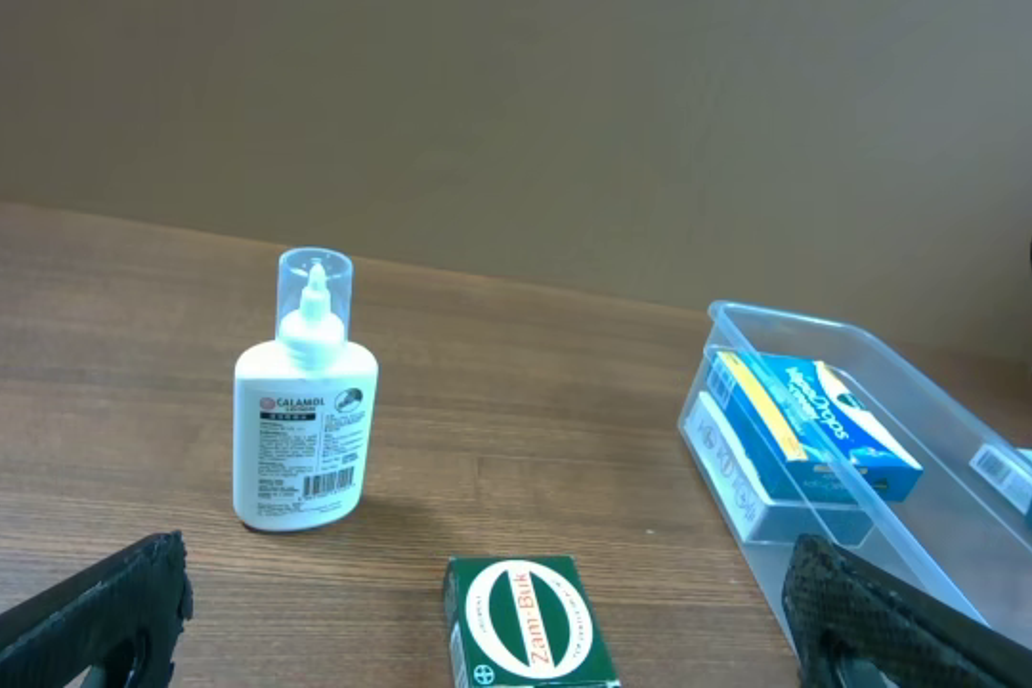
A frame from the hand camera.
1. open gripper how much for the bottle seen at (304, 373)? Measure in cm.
6.0 centimetres, roughly.
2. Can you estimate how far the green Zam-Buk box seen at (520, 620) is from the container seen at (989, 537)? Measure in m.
The distance is about 0.279 metres.
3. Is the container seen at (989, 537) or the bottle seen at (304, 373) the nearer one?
It's the bottle.
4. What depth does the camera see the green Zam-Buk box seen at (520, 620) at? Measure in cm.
Approximately 26.3 centimetres.
